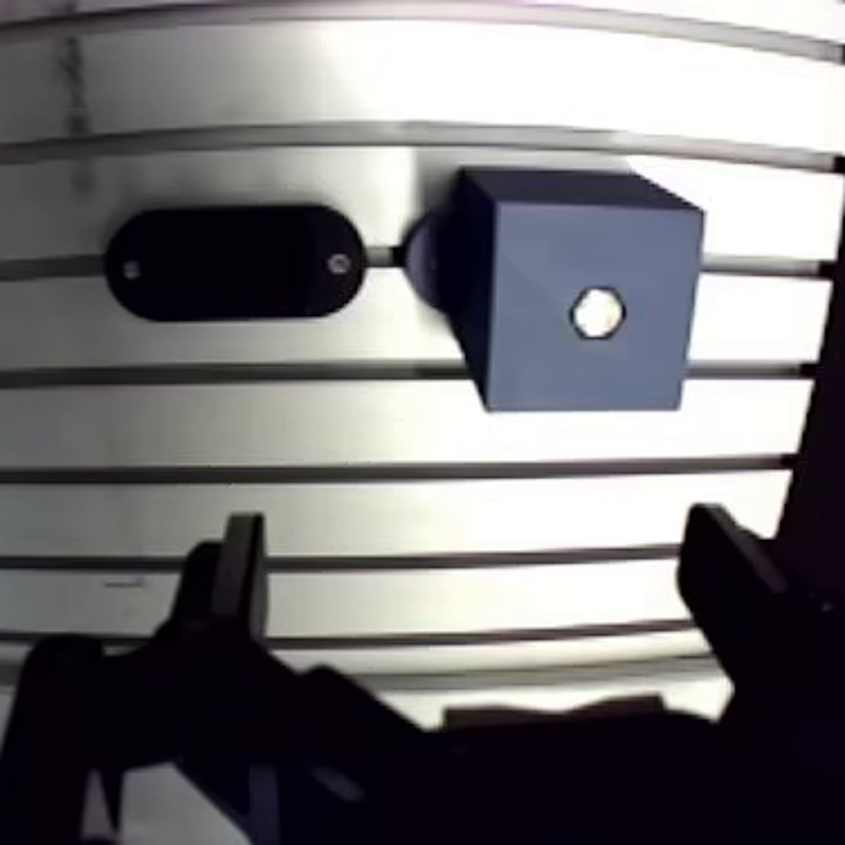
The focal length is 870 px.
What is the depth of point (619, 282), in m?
0.274
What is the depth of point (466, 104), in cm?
31.3
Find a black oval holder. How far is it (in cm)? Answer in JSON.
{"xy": [230, 261], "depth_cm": 33.2}
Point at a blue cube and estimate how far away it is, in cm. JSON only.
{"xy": [574, 293], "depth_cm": 27.6}
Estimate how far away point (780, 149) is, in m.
0.324
